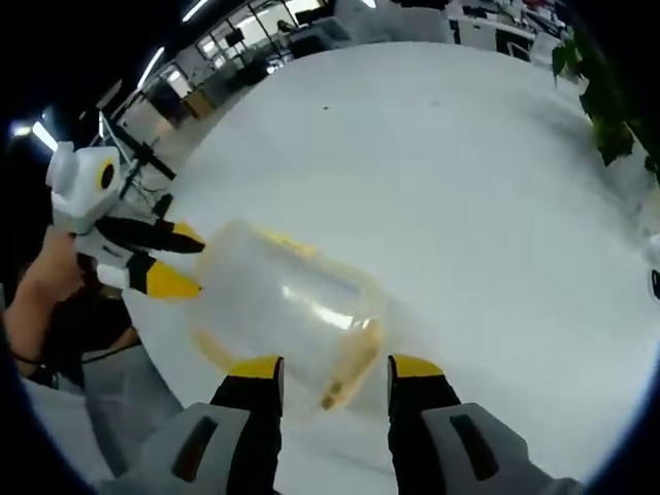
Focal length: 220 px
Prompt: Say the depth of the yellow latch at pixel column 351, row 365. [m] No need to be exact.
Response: About 0.18m.

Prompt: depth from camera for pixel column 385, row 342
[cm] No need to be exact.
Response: About 18cm.

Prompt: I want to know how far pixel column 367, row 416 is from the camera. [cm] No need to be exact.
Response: About 15cm.

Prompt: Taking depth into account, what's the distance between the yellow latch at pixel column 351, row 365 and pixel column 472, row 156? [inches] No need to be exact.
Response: About 11in.

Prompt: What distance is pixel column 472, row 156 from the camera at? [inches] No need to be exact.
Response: About 9in.

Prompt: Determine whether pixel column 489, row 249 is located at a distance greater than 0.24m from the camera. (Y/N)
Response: N.

